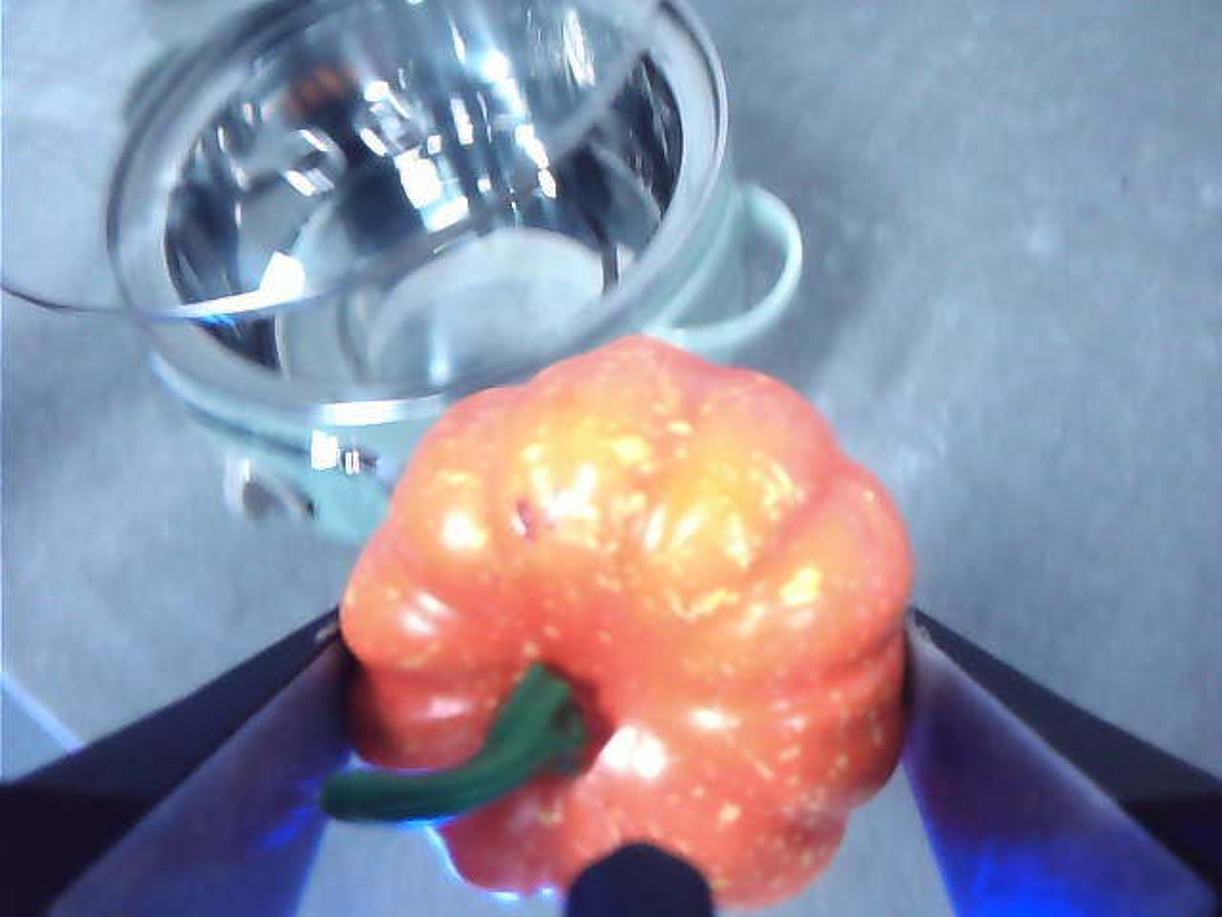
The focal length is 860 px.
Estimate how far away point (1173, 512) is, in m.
0.36
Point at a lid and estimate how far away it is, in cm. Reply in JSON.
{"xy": [327, 174], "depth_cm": 42.6}
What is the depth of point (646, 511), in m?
0.09
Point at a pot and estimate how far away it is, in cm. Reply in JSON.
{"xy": [575, 285], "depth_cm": 42.3}
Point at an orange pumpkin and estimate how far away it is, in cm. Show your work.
Pixel: (638, 631)
Edge pixels: (344, 596), (902, 637)
Size in pixels = √((902 - 344)² + (637 - 596)²) = 560 px
Real size ≈ 6.5 cm
Distance from the camera = focal length · real size / size in pixels = 860 · 6.5 / 560 = 10.0 cm
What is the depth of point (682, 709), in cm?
9.5
